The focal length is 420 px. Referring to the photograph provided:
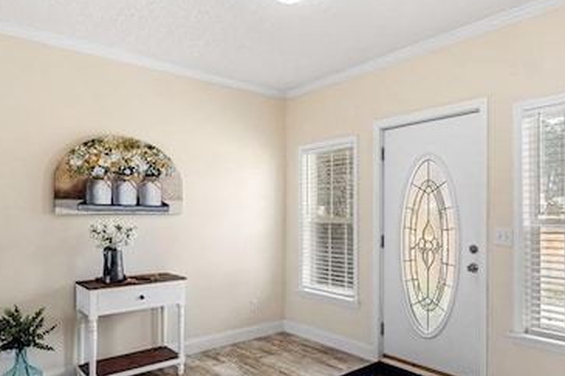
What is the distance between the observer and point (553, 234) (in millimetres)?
2580

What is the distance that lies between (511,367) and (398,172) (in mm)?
1746

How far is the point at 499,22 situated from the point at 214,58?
7.67 feet

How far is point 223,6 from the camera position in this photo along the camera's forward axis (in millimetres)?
2958

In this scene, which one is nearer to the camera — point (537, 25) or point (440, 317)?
point (537, 25)

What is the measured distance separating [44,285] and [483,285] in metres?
3.28

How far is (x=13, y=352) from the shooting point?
3.19 m

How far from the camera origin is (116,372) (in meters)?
3.24

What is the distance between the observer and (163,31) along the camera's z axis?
3402mm

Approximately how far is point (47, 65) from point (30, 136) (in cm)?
57

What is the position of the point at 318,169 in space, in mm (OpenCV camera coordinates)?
(403, -190, 4529)

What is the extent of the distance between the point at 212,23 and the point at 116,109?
1.19 m

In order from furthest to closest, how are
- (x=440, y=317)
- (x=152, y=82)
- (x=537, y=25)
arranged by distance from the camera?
(x=152, y=82) → (x=440, y=317) → (x=537, y=25)

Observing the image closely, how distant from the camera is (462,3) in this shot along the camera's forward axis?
277 cm

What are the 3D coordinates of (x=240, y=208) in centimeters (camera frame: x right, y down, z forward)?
(-41, 22, 450)

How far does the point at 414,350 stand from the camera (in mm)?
3400

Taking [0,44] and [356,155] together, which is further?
[356,155]

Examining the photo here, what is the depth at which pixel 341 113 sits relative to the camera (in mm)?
4197

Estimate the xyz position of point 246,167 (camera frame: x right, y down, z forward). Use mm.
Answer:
(-351, -203, 4571)

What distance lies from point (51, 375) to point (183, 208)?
167cm

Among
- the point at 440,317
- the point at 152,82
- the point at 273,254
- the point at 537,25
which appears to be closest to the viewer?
the point at 537,25

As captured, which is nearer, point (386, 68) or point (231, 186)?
point (386, 68)

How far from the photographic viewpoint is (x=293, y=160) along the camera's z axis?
477 cm
